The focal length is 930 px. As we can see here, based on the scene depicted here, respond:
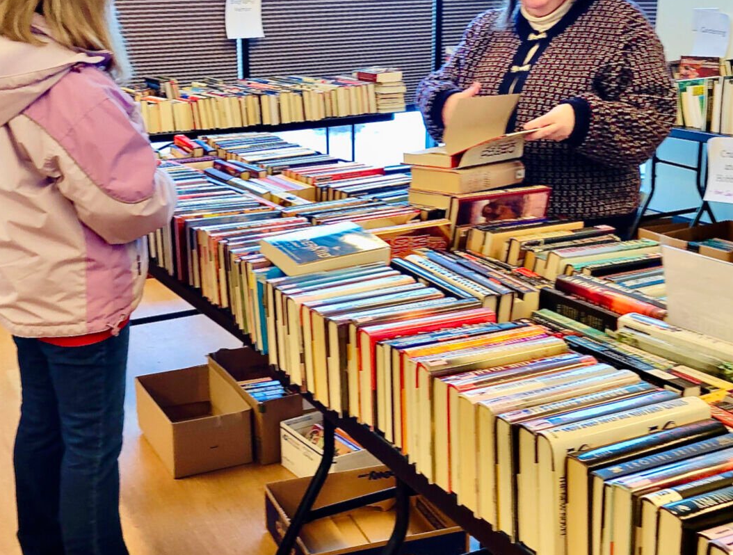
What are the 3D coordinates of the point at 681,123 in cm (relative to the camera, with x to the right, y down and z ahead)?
(162, -79, 473)

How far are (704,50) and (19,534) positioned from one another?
445 cm

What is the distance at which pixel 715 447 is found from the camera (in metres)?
1.24

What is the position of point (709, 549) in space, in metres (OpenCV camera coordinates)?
(0.38, 0.30, 1.04)

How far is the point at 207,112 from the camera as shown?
4922mm

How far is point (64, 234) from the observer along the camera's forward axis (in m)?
1.93

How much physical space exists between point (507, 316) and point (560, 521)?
0.66 metres

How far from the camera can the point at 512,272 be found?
199 centimetres

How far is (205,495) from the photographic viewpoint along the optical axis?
2996 millimetres

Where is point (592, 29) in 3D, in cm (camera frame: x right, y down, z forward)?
(61, -67, 246)

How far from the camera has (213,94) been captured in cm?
505

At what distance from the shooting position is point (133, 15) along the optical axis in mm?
5523

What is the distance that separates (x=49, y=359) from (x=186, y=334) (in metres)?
2.29

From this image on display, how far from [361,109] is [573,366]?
4.08 meters

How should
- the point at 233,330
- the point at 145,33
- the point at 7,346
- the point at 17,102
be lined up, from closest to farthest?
1. the point at 17,102
2. the point at 233,330
3. the point at 7,346
4. the point at 145,33

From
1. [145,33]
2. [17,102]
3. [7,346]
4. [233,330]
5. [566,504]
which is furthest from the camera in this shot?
[145,33]

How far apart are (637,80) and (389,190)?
734 millimetres

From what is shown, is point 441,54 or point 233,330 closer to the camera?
point 233,330

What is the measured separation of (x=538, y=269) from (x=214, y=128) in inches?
128

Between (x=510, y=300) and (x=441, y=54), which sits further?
(x=441, y=54)

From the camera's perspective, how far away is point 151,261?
2.73 metres

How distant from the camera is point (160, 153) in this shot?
3429mm
